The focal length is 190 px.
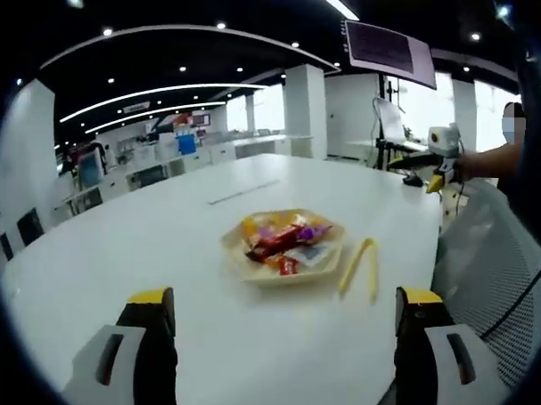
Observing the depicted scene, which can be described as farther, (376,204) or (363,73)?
(363,73)

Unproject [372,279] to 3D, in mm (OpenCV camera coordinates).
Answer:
(149, 113, 232)

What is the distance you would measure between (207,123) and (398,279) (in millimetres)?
5707

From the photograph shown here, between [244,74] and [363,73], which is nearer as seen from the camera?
[363,73]

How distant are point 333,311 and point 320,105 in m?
4.91

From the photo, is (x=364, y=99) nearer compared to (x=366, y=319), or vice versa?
(x=366, y=319)

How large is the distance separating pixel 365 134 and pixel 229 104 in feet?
13.78

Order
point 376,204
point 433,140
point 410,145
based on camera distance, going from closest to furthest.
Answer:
point 433,140 → point 376,204 → point 410,145

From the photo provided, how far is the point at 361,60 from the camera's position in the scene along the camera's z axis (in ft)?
2.18

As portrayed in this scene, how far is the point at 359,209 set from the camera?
45.0 centimetres

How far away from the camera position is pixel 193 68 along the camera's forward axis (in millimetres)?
3399

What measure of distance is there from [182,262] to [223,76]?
5.80 metres

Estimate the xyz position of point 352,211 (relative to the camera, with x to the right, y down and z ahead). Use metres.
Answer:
(0.205, 0.022, 0.442)

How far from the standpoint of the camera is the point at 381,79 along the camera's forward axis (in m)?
0.79

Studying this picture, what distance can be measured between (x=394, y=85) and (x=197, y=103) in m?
6.07

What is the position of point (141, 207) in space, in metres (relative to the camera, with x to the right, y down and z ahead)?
(-0.496, 0.016, 0.598)

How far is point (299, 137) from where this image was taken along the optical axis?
373.1 centimetres

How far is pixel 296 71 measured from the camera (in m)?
3.88

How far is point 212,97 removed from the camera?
5.64m

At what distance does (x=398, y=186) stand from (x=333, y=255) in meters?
0.52

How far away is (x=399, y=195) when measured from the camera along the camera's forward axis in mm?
513

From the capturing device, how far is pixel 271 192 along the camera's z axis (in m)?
0.61

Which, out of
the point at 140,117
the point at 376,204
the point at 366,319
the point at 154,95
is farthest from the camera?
the point at 140,117
